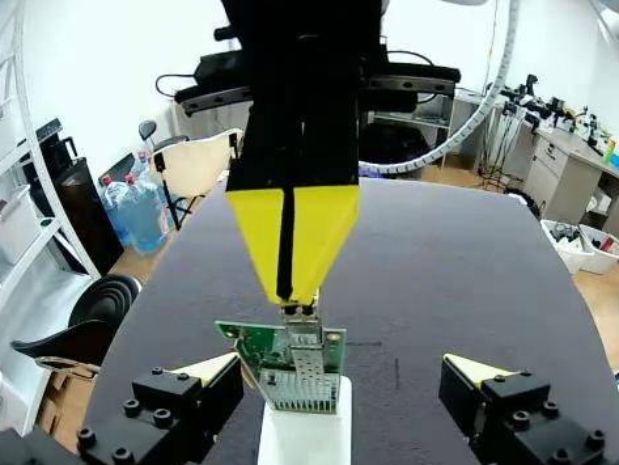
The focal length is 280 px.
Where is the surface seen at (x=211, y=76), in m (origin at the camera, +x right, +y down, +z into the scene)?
(-0.048, -0.074, 0.110)

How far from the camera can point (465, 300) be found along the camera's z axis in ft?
0.99

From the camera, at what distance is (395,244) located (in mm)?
394

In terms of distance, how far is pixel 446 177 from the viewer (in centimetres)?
230.7

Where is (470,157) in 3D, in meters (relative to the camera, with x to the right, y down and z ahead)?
(1.630, -0.813, 2.426)

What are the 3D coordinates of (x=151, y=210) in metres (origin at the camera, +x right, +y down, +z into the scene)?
(-0.973, -0.154, 1.488)

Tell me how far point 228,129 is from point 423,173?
210.8 cm

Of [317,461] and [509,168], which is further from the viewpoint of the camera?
[509,168]

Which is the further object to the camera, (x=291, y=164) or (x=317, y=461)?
(x=317, y=461)

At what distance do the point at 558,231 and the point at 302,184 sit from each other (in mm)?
2063

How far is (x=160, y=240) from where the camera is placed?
5.283 ft

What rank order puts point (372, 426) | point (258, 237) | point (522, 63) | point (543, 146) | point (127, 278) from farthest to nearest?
1. point (522, 63)
2. point (543, 146)
3. point (127, 278)
4. point (372, 426)
5. point (258, 237)

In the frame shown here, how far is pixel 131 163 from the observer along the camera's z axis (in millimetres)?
1925

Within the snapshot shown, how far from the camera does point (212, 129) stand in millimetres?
2792

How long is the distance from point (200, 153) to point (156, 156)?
8.75 inches

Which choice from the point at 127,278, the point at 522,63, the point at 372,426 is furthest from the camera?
the point at 522,63

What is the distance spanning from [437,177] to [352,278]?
7.591 feet

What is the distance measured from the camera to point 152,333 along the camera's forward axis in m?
0.28

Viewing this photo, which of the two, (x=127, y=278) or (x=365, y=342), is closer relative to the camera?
(x=365, y=342)

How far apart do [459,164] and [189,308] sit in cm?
291.2

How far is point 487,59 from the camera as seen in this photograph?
1.94m

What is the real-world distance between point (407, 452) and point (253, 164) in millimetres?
252

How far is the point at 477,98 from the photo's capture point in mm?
1929
